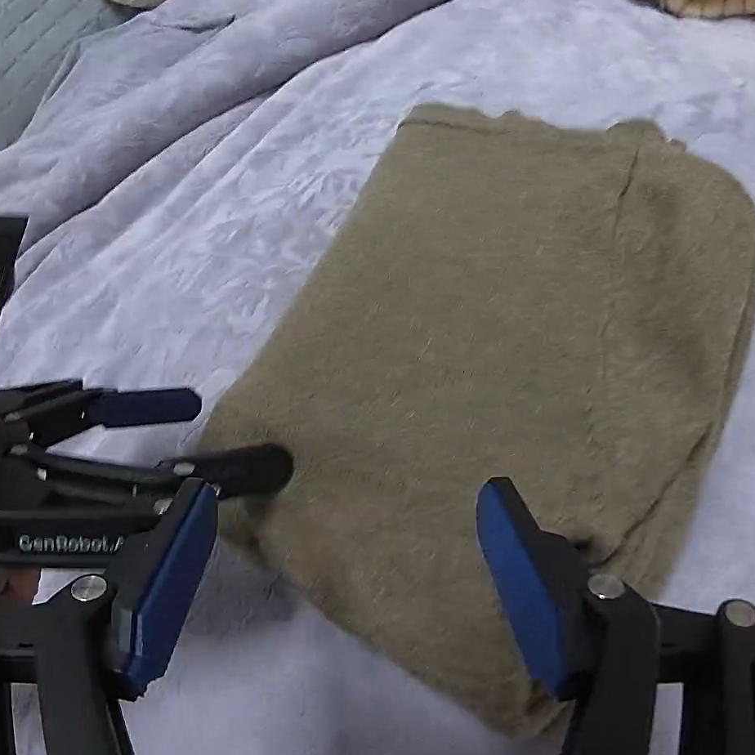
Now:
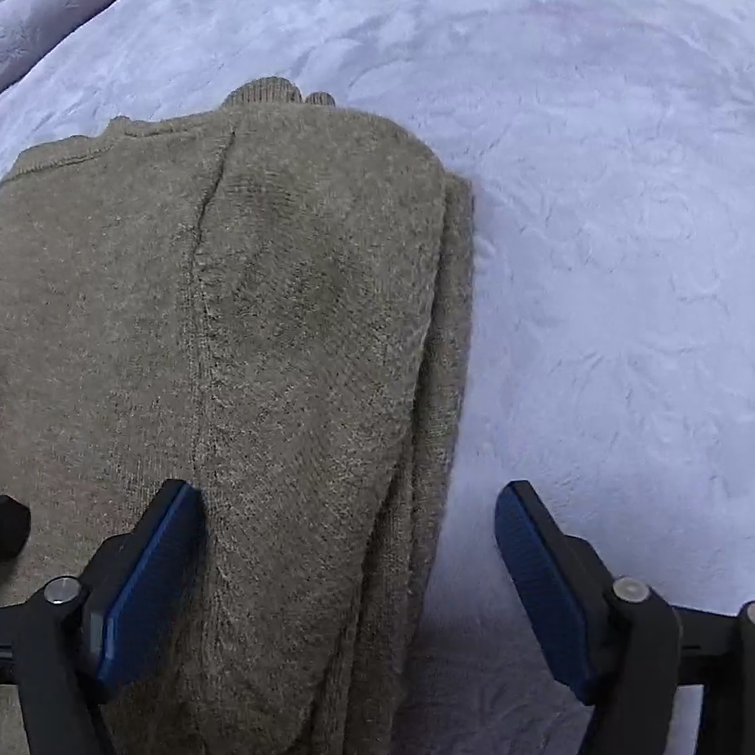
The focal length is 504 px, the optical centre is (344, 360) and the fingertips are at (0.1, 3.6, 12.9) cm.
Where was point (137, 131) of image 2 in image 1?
[544, 129]
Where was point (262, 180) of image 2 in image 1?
[662, 190]
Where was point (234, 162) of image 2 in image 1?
[640, 174]
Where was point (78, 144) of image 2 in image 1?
[480, 118]
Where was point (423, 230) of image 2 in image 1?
[746, 247]
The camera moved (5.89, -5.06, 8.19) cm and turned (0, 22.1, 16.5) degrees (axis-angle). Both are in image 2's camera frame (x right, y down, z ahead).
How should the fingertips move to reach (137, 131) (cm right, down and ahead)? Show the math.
In image 1: (544, 129)
Lens distortion: too large to triangulate
Estimated depth ≈ 17.9 cm
Right of the camera ≈ -8.5 cm
Down from the camera ≈ -9.4 cm
From the fingertips = (right, down, depth) − fingertips = (-8.5, -9.4, 17.9) − (0.1, 3.6, 12.9) = (-8.6, -13.0, 5.0) cm
Between the fingers? no
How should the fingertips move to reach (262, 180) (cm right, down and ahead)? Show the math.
In image 1: (662, 190)
Lens distortion: too large to triangulate
Estimated depth ≈ 13.7 cm
Right of the camera ≈ -2.3 cm
Down from the camera ≈ -5.2 cm
From the fingertips = (right, down, depth) − fingertips = (-2.3, -5.2, 13.7) − (0.1, 3.6, 12.9) = (-2.4, -8.8, 0.8) cm
Between the fingers? no
